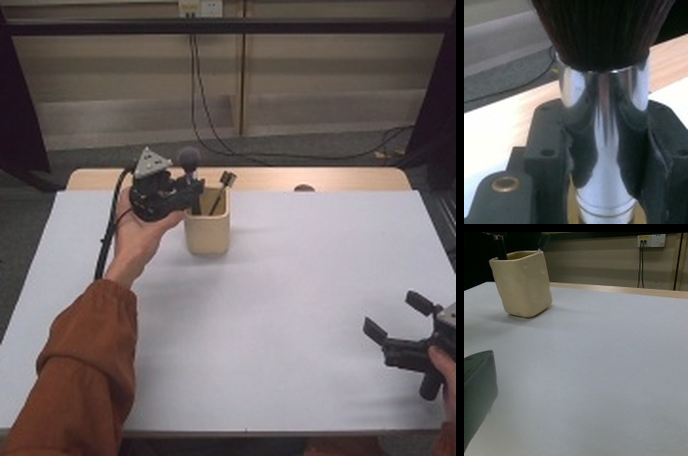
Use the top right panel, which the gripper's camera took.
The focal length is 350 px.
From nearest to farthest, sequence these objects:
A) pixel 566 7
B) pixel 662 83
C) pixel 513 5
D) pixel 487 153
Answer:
pixel 566 7
pixel 487 153
pixel 662 83
pixel 513 5

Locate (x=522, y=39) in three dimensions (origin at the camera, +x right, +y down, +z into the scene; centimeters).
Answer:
(-27.0, -36.8, 176.2)

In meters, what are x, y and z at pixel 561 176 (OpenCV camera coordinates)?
(-0.003, 0.014, 0.077)

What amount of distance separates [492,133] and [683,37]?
1.196 feet

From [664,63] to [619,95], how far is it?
43.3 centimetres

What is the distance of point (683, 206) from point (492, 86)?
1.565 m

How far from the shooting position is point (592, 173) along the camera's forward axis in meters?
0.089

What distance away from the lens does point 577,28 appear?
71mm

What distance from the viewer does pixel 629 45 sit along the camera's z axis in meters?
0.073

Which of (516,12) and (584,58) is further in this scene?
(516,12)

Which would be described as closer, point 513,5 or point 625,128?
point 625,128

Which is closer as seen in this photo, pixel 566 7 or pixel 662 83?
pixel 566 7

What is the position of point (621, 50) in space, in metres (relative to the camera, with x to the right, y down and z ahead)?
(0.009, -0.013, 0.073)

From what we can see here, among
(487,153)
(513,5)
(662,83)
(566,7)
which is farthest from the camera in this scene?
(513,5)

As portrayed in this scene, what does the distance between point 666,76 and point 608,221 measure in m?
0.390

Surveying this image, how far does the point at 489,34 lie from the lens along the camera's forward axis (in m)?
1.586

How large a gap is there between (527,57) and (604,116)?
5.832 feet

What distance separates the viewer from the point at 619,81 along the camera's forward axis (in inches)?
3.03

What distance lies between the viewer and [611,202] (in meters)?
0.092

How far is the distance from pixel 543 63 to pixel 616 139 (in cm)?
171.6

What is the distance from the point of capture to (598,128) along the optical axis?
0.082 meters

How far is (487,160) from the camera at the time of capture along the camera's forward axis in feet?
1.052

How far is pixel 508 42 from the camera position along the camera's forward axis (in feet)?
5.561
